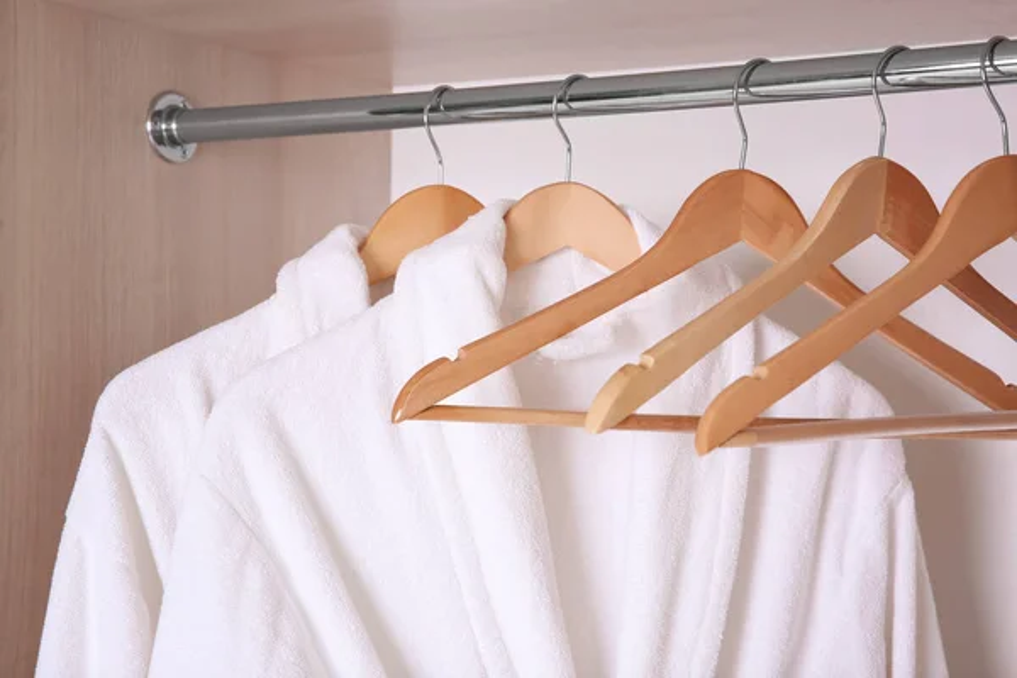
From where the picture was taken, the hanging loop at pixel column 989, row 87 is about 1.19 m away.
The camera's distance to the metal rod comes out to 1.27 m.
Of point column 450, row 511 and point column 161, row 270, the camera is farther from point column 161, row 270.
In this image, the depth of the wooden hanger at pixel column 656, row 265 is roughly 1.18 m.
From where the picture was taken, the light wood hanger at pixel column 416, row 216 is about 1.33 m away.
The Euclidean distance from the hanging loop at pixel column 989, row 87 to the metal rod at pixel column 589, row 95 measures 0.25 m.
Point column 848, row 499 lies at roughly 1.35 m from the camera.
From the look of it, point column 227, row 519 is 1.20 m from the camera.
